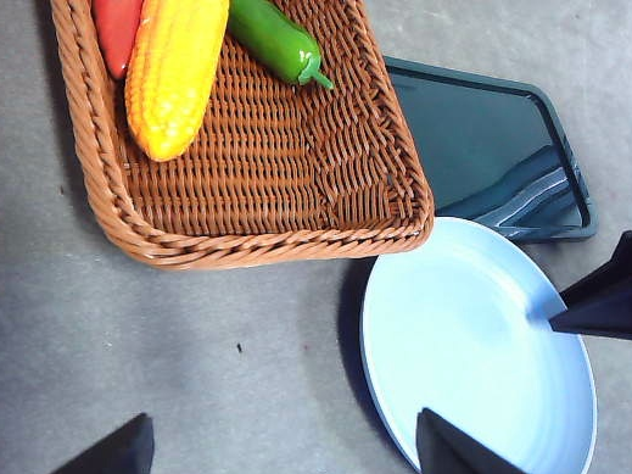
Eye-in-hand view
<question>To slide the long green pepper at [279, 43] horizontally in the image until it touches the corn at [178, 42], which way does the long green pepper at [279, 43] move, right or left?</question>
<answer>left</answer>
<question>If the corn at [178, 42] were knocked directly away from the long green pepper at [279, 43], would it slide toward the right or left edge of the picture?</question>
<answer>left</answer>
